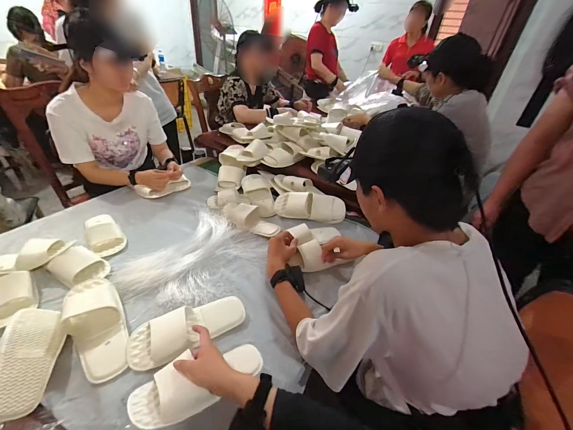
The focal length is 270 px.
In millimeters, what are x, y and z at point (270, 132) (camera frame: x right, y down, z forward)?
(-67, -354, 1148)

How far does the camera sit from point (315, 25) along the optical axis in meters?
1.768

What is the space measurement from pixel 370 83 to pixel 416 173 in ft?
3.886

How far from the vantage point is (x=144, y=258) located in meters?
0.749

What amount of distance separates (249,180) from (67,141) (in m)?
0.663

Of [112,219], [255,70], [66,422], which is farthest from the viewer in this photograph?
[255,70]

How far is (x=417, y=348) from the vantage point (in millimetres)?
473

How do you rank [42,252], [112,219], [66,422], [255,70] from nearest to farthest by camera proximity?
[66,422]
[42,252]
[112,219]
[255,70]

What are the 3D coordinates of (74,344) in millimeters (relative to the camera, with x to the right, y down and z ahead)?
(-449, 275, 568)

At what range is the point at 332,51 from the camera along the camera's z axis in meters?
1.783

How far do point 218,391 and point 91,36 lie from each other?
1078 mm

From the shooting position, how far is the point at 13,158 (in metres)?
1.937

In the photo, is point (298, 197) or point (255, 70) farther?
point (255, 70)

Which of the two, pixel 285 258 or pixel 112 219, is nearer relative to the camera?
pixel 285 258

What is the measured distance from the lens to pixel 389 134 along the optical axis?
1.502ft

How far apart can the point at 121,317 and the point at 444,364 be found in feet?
2.195

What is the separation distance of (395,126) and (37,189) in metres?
2.582

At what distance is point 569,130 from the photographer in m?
0.682

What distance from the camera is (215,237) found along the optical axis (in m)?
0.824

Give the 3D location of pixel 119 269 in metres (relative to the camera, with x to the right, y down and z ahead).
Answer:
(-0.450, 0.146, 0.720)

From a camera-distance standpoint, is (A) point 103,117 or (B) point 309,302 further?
(A) point 103,117

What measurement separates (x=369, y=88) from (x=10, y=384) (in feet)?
5.378

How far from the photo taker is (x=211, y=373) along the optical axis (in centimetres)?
46.0
